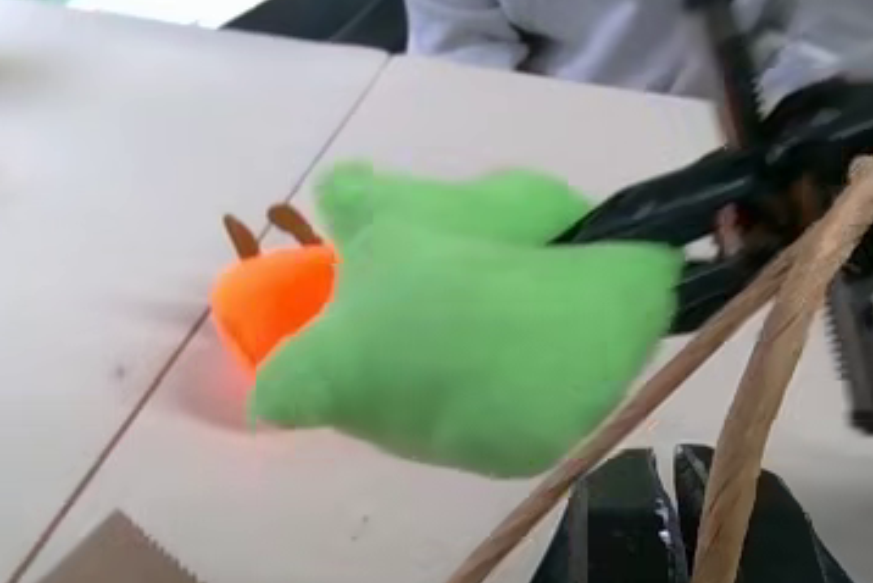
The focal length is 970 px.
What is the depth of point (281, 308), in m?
0.367
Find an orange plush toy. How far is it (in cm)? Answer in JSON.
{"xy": [271, 291], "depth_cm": 36.8}
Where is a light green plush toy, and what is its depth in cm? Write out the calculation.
Position in the image: (474, 347)
Opposite edges: (338, 282), (647, 361)
Apparent size = √((647 − 338)² + (361 − 282)²) = 319 px
Physical size ≈ 6.4 cm
Depth = focal length × physical size ÷ apparent size = 970 × 6.4 ÷ 319 = 19.5 cm
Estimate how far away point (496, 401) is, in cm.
18.2
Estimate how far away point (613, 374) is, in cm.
18.7
